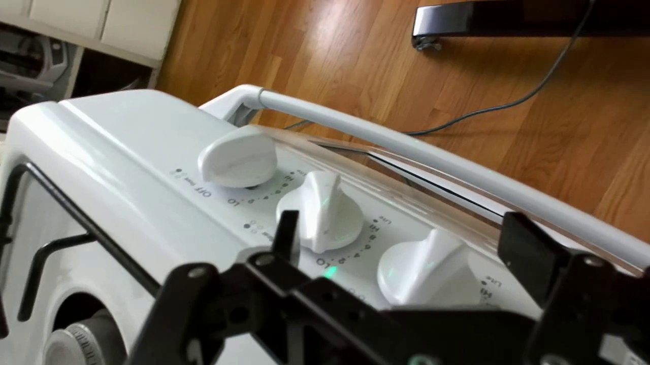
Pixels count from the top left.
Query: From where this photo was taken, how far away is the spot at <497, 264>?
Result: 23 centimetres.
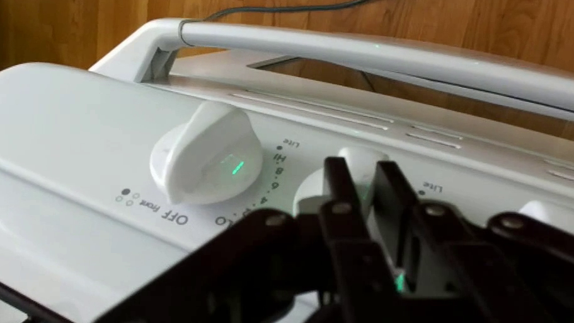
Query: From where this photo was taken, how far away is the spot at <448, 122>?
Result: 33 centimetres.
